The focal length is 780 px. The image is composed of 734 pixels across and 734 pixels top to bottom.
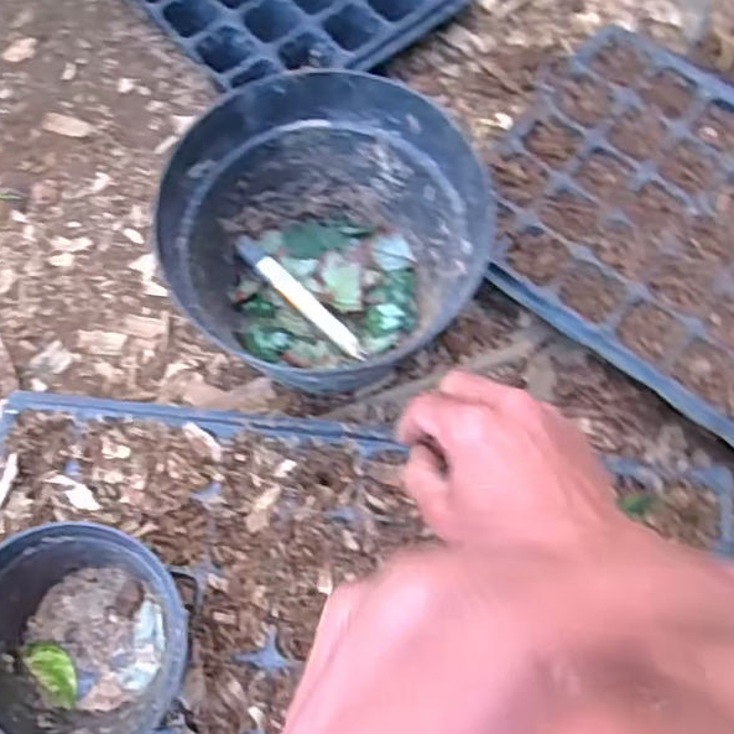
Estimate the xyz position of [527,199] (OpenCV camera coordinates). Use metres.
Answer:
(0.132, -0.138, 0.659)

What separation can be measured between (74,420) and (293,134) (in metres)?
0.266

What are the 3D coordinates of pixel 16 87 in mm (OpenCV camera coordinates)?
(-332, -265, 721)

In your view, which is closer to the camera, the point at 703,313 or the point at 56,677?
the point at 56,677

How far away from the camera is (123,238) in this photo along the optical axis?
668mm

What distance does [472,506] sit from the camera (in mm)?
383

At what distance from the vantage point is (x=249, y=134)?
0.564 m

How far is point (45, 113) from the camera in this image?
715 mm

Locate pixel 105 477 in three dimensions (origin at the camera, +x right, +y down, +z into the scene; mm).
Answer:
(-185, 78, 538)

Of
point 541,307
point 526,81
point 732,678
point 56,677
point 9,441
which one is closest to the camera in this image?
point 732,678

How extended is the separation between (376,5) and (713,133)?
31.8 cm

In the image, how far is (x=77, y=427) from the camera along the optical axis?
0.547 m

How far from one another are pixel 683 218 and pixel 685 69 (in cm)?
14.8

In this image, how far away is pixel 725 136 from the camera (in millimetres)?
697

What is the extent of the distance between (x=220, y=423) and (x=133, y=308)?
0.500 ft

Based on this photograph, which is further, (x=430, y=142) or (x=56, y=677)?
(x=430, y=142)

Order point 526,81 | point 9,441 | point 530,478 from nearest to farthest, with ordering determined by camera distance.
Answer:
point 530,478 → point 9,441 → point 526,81

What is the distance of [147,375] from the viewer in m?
0.620

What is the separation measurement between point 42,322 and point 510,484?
0.433 metres

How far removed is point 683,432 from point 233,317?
0.372m

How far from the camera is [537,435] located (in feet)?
1.266

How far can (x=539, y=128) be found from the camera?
68.5cm

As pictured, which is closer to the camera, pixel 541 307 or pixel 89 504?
pixel 89 504
